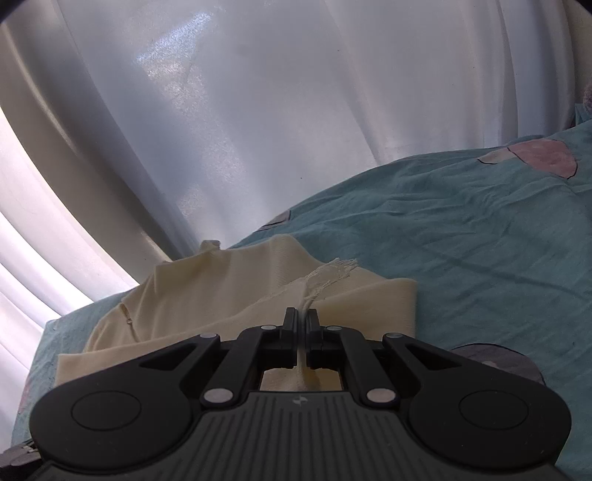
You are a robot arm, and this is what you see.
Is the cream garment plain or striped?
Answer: Plain
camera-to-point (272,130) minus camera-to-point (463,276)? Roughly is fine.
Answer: 16 centimeters
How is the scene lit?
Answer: Dimly, with light through the curtain
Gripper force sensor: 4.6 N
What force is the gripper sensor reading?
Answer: 4.6 N
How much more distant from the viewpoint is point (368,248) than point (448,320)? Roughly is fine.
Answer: 8 centimeters
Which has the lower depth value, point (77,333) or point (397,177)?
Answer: point (397,177)
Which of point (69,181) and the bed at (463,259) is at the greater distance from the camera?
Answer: point (69,181)
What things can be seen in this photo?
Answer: A cream garment, a teal sheet with a printed pattern, a pale curtain and a black gripper.
